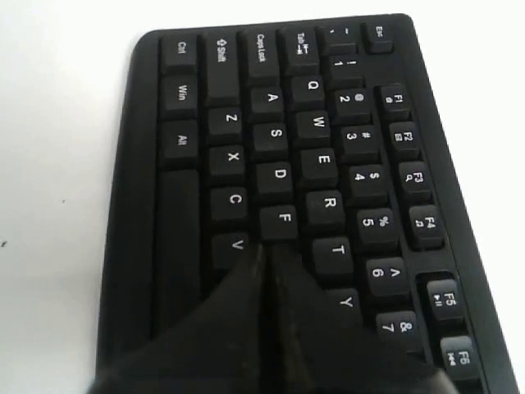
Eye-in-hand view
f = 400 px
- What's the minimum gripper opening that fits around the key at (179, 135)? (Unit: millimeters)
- Somewhere near 16 millimeters.
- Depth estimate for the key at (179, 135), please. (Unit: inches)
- It's 6.8 inches away.
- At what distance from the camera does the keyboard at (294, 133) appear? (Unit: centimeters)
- Its depth is about 17.4 centimeters.
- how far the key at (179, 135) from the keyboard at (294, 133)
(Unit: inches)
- roughly 1.9 inches
